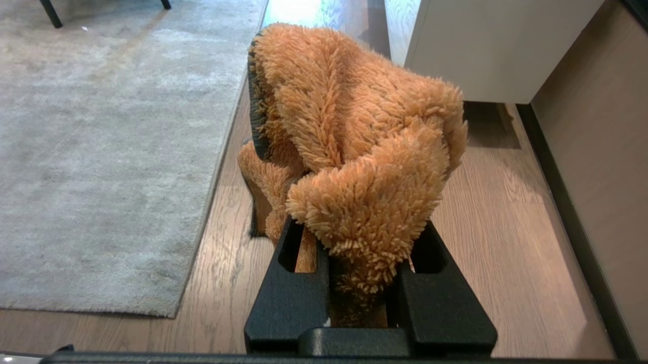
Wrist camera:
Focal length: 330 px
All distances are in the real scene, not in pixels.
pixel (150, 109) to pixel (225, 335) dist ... 0.730 m.
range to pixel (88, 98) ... 1.025 m.
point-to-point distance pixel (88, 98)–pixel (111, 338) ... 0.764 m.
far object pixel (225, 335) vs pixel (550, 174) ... Pixel (550, 174).
